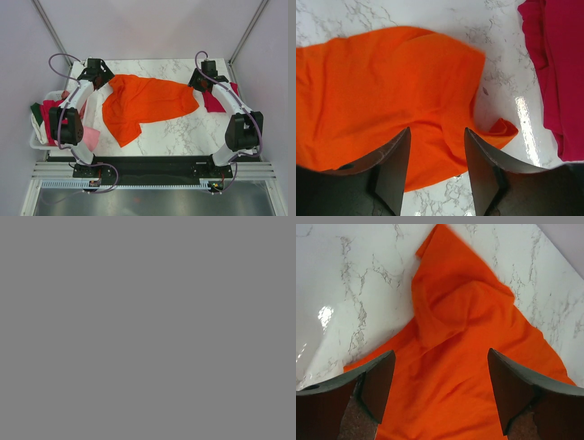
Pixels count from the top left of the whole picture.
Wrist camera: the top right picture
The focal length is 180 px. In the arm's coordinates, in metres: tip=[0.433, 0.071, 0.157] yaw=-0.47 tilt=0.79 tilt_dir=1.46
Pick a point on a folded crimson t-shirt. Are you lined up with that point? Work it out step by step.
Folded crimson t-shirt: pixel (561, 68)
Going straight down, the gripper lands at: (464, 111)
Gap right in the picture ≈ 0.116 m
Gap up in the picture ≈ 0.059 m
Picture right, in the arm's axes = (cos(yaw), sin(yaw)) = (cos(-0.47), sin(-0.47)) = (0.892, -0.453)
Picture up, in the arm's axes = (-sin(yaw), cos(yaw)) = (0.453, 0.892)
Move = gap right × picture right + gap up × picture up = 0.116 × (0.892, -0.453) + 0.059 × (0.453, 0.892) = (0.130, 0.000) m
Target = tip + move = (0.433, 0.071) + (0.130, 0.000) = (0.563, 0.071) m
Length of the move = √(0.130² + 0.000²) = 0.130 m
Lined up (within 0.02 m)? 0.130 ≥ 0.02, so no
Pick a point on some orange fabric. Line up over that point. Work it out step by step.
Orange fabric: pixel (377, 90)
Going straight down, the gripper lands at: (464, 111)
Gap right in the picture ≈ -0.157 m
Gap up in the picture ≈ 0.031 m
Picture right, in the arm's axes = (cos(yaw), sin(yaw)) = (cos(-0.47), sin(-0.47)) = (0.892, -0.453)
Picture up, in the arm's axes = (-sin(yaw), cos(yaw)) = (0.453, 0.892)
Move = gap right × picture right + gap up × picture up = -0.157 × (0.892, -0.453) + 0.031 × (0.453, 0.892) = (-0.126, 0.099) m
Target = tip + move = (0.433, 0.071) + (-0.126, 0.099) = (0.307, 0.170) m
Length of the move = √((-0.126)² + 0.099²) = 0.160 m
Lined up before the move (within 0.02 m)? 0.160 ≥ 0.02, so no
